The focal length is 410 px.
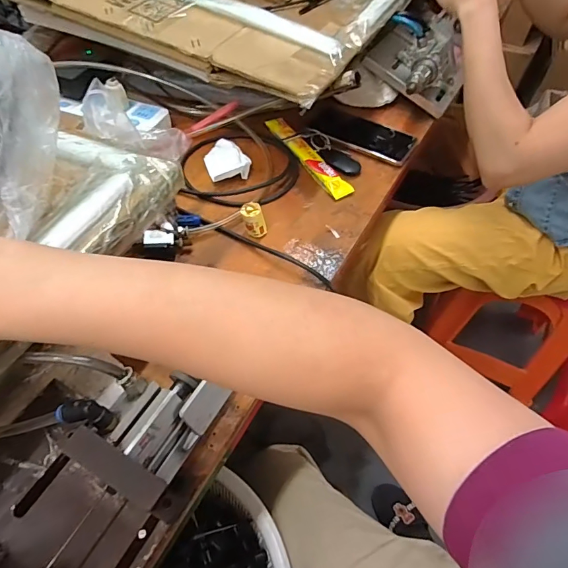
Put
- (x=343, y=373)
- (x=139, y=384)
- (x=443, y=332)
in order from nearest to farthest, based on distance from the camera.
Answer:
1. (x=343, y=373)
2. (x=139, y=384)
3. (x=443, y=332)

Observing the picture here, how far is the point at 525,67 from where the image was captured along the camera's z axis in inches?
72.38

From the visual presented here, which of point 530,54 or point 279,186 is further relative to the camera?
point 530,54

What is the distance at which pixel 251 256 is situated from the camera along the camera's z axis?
19.83 inches

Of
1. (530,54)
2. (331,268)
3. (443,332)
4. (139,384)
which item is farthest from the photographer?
(530,54)

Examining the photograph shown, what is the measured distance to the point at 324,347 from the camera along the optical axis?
0.649 ft

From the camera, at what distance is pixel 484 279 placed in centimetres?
69.5

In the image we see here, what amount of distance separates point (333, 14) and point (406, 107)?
19.4cm

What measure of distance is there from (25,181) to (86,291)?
163 millimetres

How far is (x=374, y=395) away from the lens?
0.198 m

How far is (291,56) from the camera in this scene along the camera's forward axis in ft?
1.771

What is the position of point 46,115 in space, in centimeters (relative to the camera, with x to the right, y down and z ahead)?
(-17.8, -12.6, 31.0)

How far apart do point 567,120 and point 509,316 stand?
0.889 meters

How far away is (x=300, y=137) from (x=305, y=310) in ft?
1.609

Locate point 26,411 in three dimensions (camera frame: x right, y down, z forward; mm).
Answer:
(-204, 101, 328)

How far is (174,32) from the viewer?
561 mm

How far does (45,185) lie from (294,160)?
367 millimetres

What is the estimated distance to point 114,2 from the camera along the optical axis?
589mm

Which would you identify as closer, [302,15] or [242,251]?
[242,251]

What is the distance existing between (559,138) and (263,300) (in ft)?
1.689

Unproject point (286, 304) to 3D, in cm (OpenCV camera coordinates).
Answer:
(0.1, 1.0, 20.6)

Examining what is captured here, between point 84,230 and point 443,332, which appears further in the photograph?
point 443,332

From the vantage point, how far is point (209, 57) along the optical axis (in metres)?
0.538
